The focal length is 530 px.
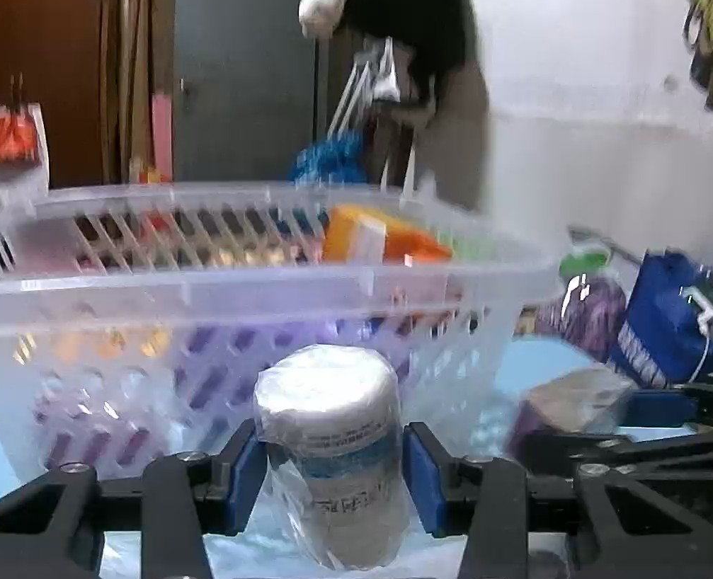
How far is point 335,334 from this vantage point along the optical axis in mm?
207

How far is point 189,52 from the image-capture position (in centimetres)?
237.5

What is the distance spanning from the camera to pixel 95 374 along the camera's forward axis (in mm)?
181

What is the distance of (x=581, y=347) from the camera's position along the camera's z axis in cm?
90.0

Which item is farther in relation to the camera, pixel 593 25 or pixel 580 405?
pixel 593 25

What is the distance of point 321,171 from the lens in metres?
1.761

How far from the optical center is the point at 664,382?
0.661 meters

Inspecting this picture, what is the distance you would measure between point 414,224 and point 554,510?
11.30 inches

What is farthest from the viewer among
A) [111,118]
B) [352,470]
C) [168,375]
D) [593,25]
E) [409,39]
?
[111,118]

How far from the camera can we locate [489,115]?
1.301m

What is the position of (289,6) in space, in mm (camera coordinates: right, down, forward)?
(-336, -1502, 2498)

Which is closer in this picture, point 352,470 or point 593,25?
point 352,470

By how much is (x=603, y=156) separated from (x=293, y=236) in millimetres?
830

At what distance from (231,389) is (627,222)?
927mm

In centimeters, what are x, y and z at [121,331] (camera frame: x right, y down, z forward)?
(-8.4, 1.5, 17.6)

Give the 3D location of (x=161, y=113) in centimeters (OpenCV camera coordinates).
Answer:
(-99.2, -91.5, 248.1)

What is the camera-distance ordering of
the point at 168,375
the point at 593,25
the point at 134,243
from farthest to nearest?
the point at 593,25, the point at 134,243, the point at 168,375

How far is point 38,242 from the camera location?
0.290 meters

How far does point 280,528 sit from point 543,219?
106.6cm

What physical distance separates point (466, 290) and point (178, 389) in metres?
0.120

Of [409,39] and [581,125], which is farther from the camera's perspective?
[409,39]

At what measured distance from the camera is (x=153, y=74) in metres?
2.445

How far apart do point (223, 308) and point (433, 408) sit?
4.75 inches
